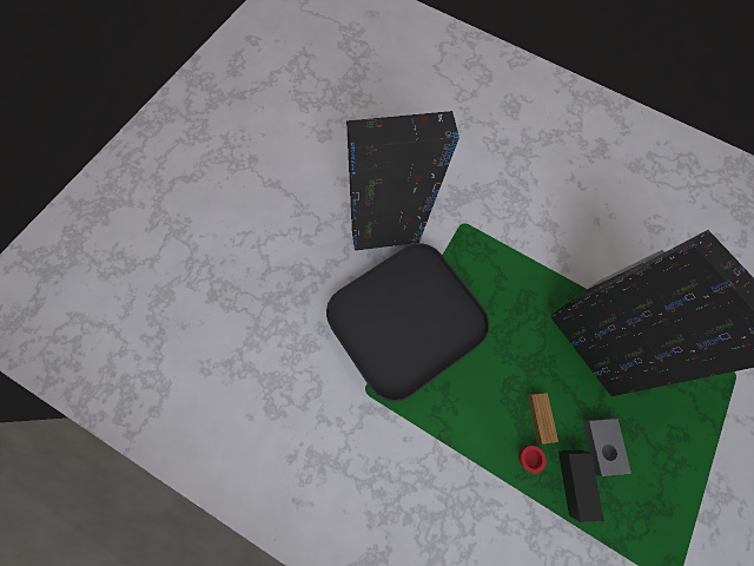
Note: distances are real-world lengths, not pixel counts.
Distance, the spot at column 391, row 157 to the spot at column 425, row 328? 27.4 centimetres
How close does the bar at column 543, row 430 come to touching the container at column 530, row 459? 0.7 centimetres
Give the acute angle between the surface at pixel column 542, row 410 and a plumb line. 89°
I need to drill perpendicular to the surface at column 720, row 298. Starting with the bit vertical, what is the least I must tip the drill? 72°
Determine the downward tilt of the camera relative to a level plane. 73°
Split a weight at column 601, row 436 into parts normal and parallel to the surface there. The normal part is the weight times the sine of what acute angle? 90°
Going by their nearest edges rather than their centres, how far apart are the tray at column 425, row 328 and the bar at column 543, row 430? 9.7 centimetres
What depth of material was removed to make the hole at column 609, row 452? 1.4 centimetres
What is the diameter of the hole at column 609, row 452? 2.1 centimetres
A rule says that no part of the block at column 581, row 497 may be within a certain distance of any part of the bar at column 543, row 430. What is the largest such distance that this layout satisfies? 1.4 centimetres
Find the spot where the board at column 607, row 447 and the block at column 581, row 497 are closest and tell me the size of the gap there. 1.3 centimetres
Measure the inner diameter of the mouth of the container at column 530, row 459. 2.4 centimetres
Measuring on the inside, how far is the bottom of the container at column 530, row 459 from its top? 1.1 centimetres
